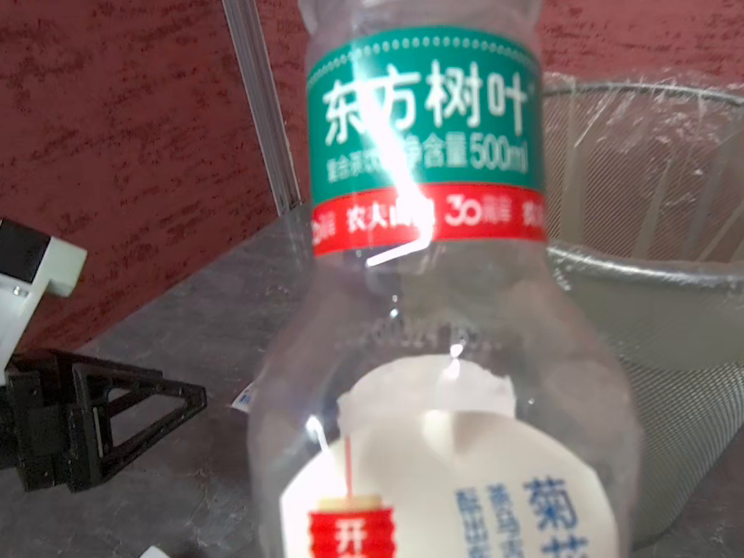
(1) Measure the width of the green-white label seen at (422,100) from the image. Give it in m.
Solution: ~0.021 m
